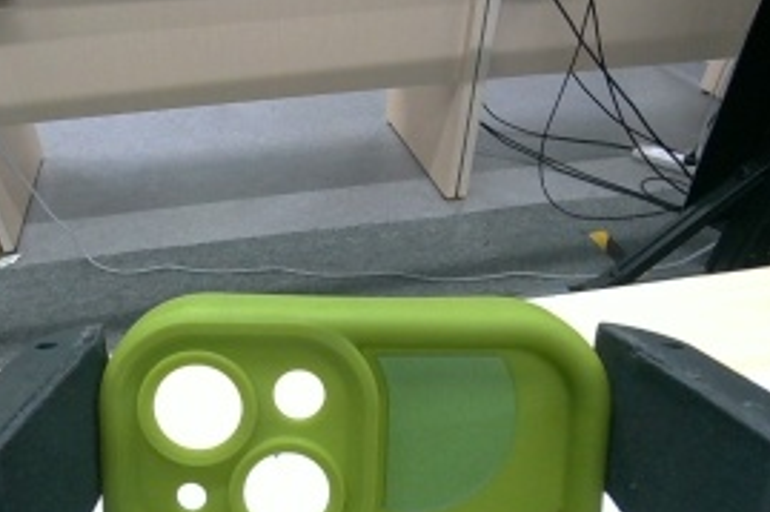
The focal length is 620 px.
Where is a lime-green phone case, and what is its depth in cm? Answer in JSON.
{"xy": [413, 404], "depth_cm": 8.1}
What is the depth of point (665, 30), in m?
1.46
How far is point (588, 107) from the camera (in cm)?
205.7
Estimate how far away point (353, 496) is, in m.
0.08
